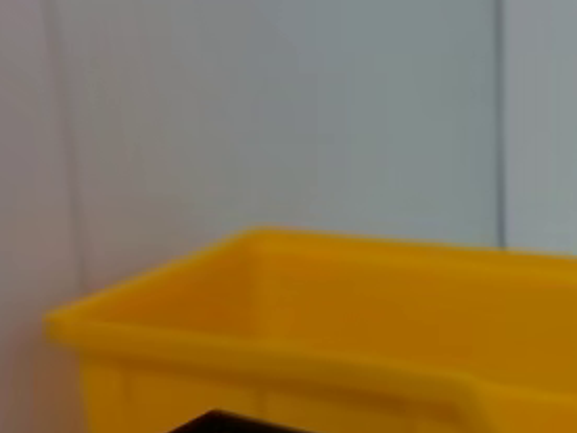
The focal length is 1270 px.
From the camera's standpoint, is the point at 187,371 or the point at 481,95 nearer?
the point at 187,371

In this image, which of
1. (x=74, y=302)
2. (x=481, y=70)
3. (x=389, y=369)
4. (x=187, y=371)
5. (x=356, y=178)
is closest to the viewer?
(x=389, y=369)

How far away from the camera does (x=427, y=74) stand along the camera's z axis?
0.792 meters

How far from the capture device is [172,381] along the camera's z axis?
478 millimetres

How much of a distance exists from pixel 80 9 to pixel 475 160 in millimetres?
380

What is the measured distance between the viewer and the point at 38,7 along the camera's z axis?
0.525 m

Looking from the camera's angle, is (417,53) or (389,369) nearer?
(389,369)

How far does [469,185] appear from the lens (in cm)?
85.3

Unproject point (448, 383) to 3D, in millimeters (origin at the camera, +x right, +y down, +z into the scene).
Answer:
(51, 54, 407)

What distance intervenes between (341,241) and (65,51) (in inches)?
5.68

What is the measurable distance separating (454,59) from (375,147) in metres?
0.110

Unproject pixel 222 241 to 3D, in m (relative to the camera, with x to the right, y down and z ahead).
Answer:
(-0.030, 0.012, 0.588)

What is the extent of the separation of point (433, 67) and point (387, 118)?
62 mm

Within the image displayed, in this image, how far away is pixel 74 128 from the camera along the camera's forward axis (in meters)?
0.547

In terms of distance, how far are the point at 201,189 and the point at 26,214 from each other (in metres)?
0.111

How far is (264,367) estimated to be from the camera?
44.8 centimetres

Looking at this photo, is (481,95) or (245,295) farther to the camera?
(481,95)

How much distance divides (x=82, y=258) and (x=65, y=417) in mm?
68

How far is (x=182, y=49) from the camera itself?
23.62 inches

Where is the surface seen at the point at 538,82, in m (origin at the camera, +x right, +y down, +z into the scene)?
(0.169, -0.091, 0.858)

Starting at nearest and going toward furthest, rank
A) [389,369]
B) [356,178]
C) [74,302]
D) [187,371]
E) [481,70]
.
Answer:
[389,369] < [187,371] < [74,302] < [356,178] < [481,70]

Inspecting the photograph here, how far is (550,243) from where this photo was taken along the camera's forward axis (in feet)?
2.883

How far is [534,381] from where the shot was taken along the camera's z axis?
1.758 ft
